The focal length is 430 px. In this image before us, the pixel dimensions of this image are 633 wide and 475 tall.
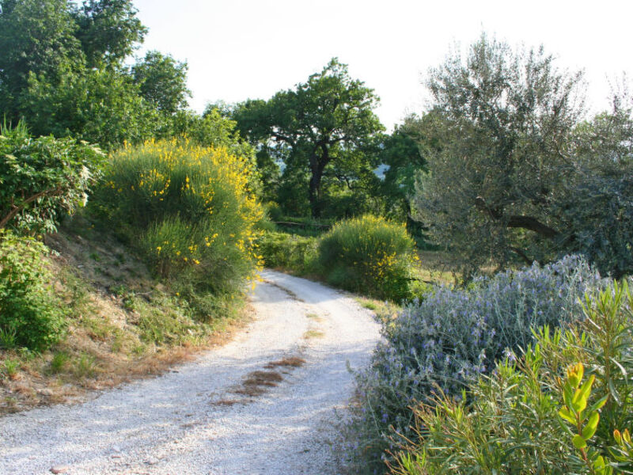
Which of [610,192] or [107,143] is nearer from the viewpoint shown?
[610,192]

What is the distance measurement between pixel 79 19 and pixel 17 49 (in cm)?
476

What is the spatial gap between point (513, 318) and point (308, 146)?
35.2m

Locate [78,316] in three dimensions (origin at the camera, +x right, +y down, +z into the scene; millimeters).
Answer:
(-3695, 1223, 6668)

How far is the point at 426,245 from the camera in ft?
109

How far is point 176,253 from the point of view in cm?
900

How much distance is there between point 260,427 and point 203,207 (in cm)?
634

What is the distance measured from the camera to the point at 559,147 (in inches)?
292

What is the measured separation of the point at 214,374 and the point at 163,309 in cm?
261

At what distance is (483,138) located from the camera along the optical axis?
774 centimetres

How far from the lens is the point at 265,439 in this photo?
4047 mm

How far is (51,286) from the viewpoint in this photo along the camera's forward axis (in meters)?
6.45

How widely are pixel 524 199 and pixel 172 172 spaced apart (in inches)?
284

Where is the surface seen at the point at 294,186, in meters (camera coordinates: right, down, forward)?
(-2.04, -4.79, 40.31)

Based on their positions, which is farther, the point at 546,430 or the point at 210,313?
the point at 210,313

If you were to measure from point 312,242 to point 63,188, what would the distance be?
14460 millimetres

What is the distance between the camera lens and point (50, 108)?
12.5 metres

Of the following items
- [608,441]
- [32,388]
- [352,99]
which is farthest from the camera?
[352,99]

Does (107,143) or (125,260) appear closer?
(125,260)

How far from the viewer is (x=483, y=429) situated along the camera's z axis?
165 centimetres

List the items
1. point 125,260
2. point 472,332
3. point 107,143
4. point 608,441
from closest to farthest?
point 608,441, point 472,332, point 125,260, point 107,143

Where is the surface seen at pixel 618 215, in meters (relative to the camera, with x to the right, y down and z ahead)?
(4.48, -0.32, 6.38)

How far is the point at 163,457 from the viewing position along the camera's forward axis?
3625mm
